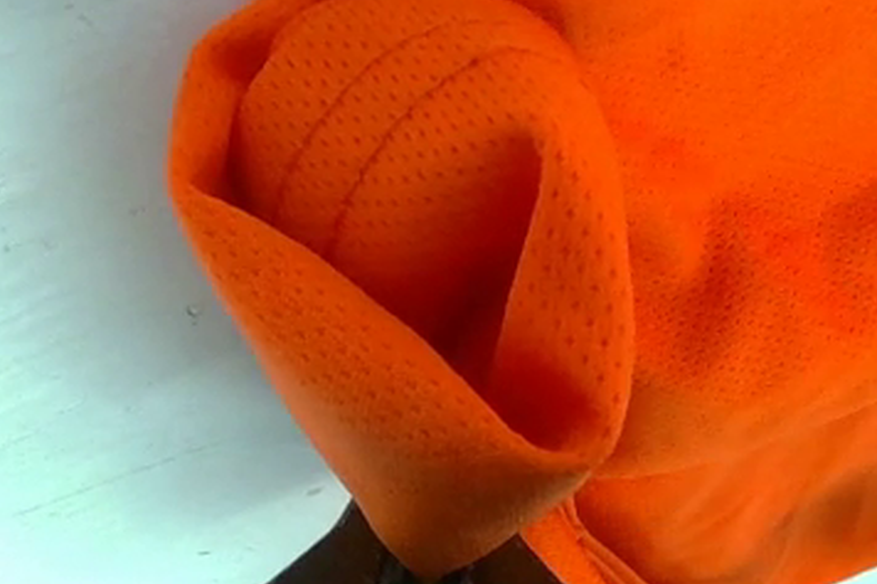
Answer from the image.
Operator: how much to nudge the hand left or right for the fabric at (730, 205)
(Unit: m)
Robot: 0.038 metres to the right
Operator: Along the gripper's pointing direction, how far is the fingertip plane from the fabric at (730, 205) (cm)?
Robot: 1.6 centimetres
